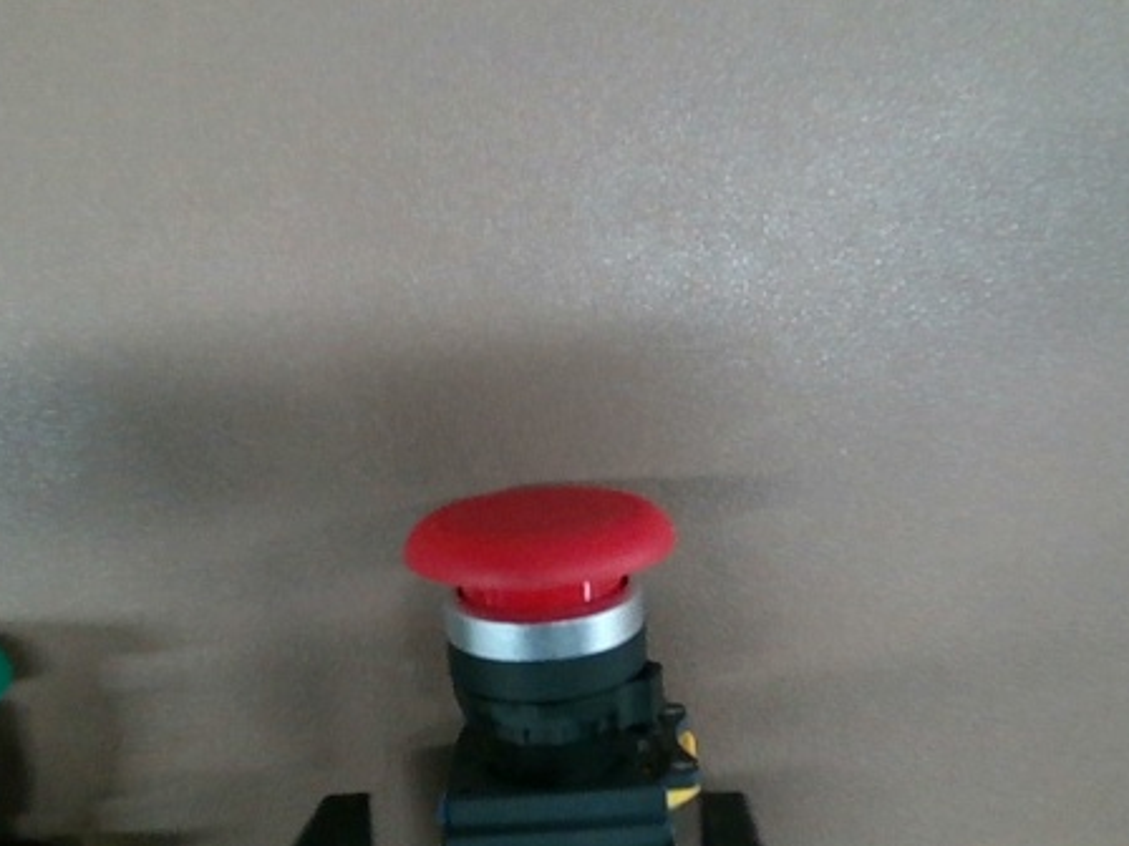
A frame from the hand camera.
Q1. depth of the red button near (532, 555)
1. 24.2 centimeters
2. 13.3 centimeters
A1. 2. 13.3 centimeters

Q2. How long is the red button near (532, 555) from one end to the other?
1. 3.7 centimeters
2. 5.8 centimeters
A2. 1. 3.7 centimeters

